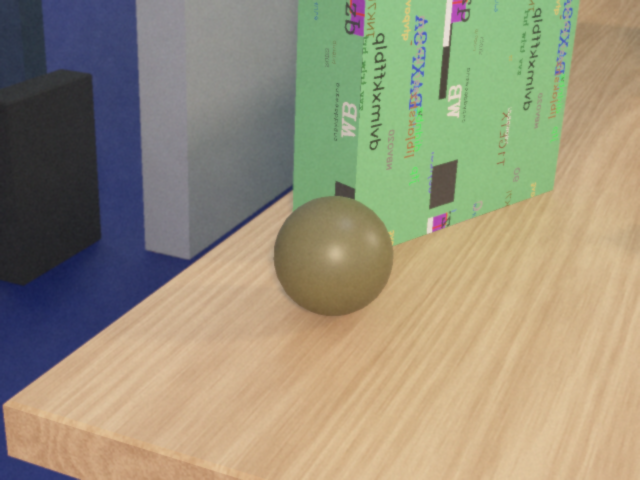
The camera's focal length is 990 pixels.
1. What's the z-distance of the ball at (333,255) from the camera in millimetres? Reply in plain English.
Roughly 469 millimetres from the viewpoint.
2. What is the depth value of pixel (551,182) in millimetres? Reply in plain English.
Depth: 680 millimetres.
3. Of pixel (292,46) and pixel (336,295), which sits deeper in the scene? Reply in plain English.
My answer is pixel (292,46).
4. Please report the distance between the lens and pixel (192,117). Give it in millimetres. Reply in plain English.
2211 millimetres.
5. From the camera, how far is pixel (13,63) in millimetres? Reply in plain English.
Roughly 3139 millimetres from the viewpoint.
6. How distant is the ball at (333,255) from pixel (551,182) in millimetres? Reply in plain English.
It comes to 265 millimetres.
7. Please give distance of pixel (404,258) from pixel (292,46). Give it in millimetres. Reply in plain English.
Around 2128 millimetres, point to point.
